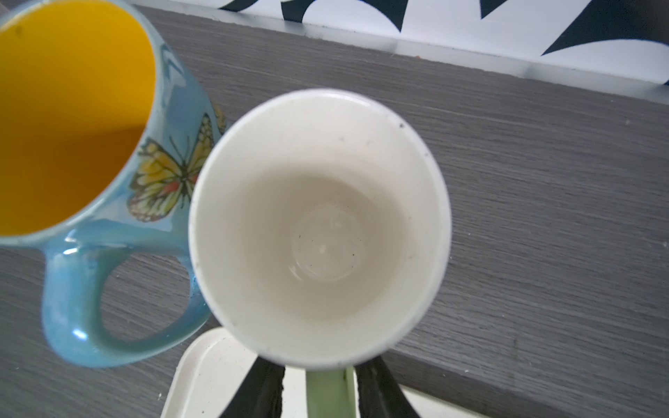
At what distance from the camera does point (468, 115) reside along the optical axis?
0.610 ft

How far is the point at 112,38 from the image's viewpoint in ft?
0.30

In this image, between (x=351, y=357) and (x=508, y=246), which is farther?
(x=508, y=246)

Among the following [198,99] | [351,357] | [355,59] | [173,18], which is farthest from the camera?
[173,18]

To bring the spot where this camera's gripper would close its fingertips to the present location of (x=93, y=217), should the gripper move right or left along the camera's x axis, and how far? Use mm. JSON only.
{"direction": "left", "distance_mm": 66}

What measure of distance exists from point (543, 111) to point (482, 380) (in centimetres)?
19.1

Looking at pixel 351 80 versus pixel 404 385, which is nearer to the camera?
pixel 404 385

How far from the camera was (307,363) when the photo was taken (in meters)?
0.07

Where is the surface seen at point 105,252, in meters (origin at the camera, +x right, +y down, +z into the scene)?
(-0.074, 0.013, 0.081)

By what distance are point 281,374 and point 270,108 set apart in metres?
0.09

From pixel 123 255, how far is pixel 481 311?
0.20 m

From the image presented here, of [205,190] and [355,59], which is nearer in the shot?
[205,190]

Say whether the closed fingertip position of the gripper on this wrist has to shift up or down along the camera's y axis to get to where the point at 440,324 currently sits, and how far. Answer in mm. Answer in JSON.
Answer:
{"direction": "down", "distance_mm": 21}

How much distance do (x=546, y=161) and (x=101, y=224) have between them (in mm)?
260

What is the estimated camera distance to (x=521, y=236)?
0.17m

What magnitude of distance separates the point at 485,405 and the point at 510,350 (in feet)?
0.12

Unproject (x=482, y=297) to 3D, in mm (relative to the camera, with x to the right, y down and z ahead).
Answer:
(111, 55, 159)

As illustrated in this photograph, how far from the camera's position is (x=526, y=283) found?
0.520 ft

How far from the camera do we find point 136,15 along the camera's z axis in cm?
8.0

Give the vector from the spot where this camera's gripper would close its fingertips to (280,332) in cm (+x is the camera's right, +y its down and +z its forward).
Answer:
(-1.2, -1.3, -1.6)

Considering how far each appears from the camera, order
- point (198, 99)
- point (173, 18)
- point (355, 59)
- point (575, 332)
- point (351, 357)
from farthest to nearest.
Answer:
point (173, 18) > point (355, 59) > point (575, 332) > point (198, 99) > point (351, 357)

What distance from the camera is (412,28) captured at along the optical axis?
0.708 feet

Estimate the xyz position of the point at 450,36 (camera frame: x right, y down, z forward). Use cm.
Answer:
(11.9, -14.9, 21.3)

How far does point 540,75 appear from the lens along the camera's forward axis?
0.658 ft

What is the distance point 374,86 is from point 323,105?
0.14m

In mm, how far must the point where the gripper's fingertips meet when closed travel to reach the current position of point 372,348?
35

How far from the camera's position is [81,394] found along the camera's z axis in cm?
17.0
